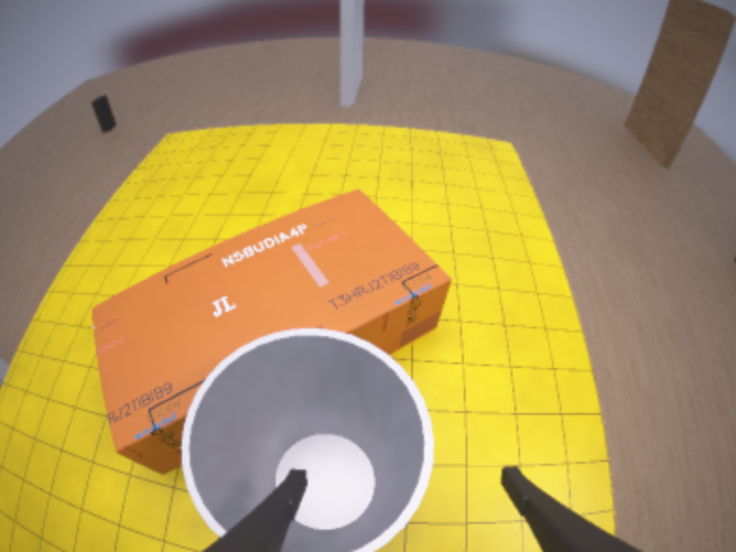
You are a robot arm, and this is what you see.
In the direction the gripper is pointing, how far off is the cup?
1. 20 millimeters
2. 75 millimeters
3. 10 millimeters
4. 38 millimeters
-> 2. 75 millimeters
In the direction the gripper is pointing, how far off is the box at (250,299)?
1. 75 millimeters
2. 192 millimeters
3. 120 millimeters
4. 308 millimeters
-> 1. 75 millimeters
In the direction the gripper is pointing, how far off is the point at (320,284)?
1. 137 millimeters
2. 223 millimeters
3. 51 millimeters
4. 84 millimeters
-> 4. 84 millimeters
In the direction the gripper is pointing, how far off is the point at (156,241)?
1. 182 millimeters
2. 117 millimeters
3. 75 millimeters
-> 1. 182 millimeters
